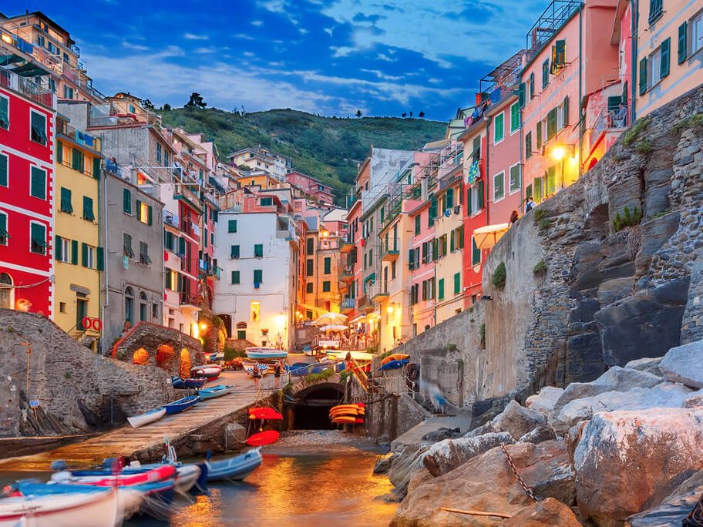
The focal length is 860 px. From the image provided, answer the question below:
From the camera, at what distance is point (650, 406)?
14863 mm

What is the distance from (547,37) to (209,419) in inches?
928

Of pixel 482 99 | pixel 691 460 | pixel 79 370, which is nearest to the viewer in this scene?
pixel 691 460

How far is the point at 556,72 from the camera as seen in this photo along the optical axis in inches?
1495

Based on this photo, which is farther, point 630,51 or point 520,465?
point 630,51

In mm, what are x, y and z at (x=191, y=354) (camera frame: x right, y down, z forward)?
(-9929, 5671, 53114)

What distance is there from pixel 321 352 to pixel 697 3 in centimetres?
4257

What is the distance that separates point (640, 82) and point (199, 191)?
4480cm

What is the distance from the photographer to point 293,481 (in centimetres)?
3005

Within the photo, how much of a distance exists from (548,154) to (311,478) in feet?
58.4

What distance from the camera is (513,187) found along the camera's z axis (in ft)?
137

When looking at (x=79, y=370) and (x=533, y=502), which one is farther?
(x=79, y=370)

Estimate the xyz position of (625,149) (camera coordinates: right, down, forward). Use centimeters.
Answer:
(663, -275, 2116)

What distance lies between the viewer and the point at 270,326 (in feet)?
250

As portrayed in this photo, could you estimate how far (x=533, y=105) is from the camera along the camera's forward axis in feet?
133

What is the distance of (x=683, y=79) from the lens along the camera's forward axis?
27421 millimetres

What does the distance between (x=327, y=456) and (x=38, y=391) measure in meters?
12.9

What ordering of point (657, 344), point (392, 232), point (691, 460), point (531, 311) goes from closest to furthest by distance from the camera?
point (691, 460) < point (657, 344) < point (531, 311) < point (392, 232)

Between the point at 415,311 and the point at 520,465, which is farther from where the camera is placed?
the point at 415,311

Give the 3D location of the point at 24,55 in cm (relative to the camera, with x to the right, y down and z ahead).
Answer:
(-2525, -1609, 6554)

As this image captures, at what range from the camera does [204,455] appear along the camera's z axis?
1491 inches

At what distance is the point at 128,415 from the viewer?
41.1 m

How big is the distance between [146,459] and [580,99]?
22.4 meters
